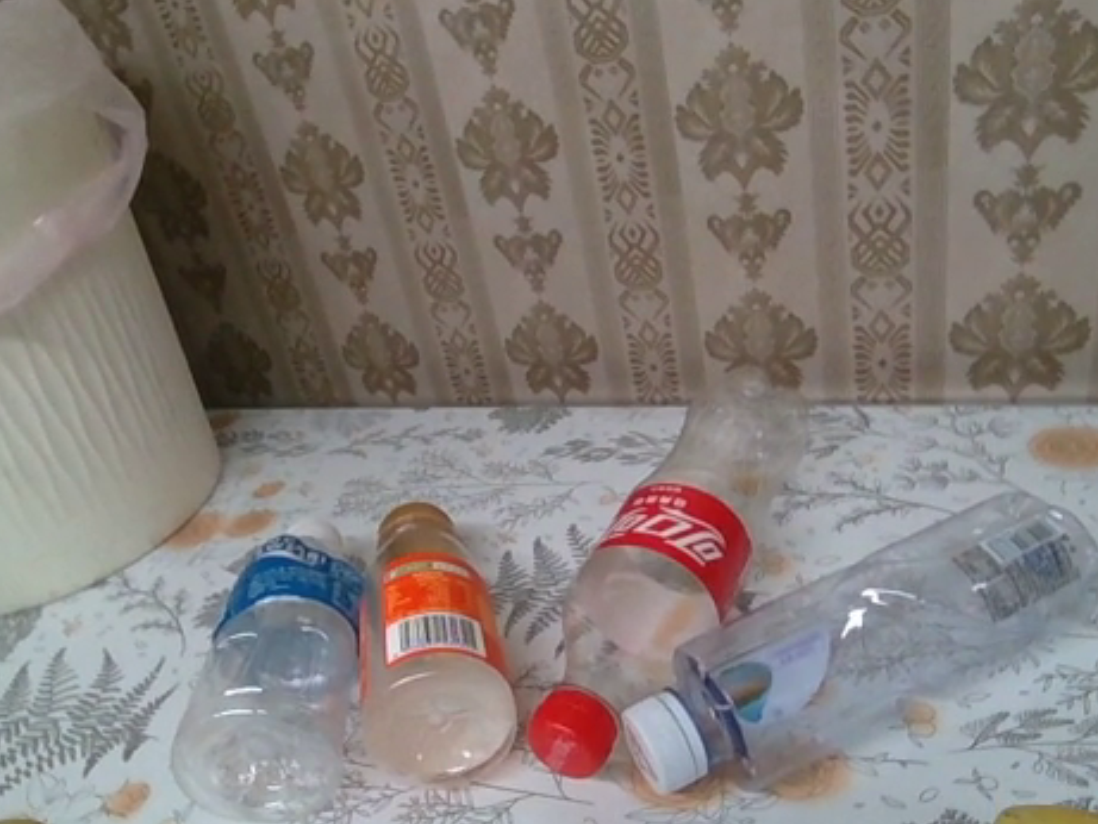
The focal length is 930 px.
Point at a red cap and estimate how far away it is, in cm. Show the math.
Position in the image: (570, 732)
Edges: (539, 706), (609, 759)
Size in pixels = √((609 - 539)² + (759 - 706)²) = 88 px
Physical size ≈ 3.0 cm
Distance from the camera = focal length × physical size / size in pixels = 930 × 3.0 / 88 = 31.7 cm
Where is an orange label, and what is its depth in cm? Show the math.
Position in the image: (439, 610)
Edges: (384, 614), (491, 614)
Size in pixels = 491 - 384 = 107 px
Physical size ≈ 4.3 cm
Distance from the camera = focal length × physical size / size in pixels = 930 × 4.3 / 107 = 37.4 cm
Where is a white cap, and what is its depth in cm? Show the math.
Position in the image: (665, 744)
Edges: (643, 699), (685, 784)
Size in pixels = √((685 - 643)² + (784 - 699)²) = 95 px
Physical size ≈ 3.1 cm
Distance from the camera = focal length × physical size / size in pixels = 930 × 3.1 / 95 = 30.3 cm
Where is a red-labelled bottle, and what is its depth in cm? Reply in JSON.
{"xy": [665, 570], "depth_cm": 36.0}
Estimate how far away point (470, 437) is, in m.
0.609
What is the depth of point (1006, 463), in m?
0.455
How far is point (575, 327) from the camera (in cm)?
61.9
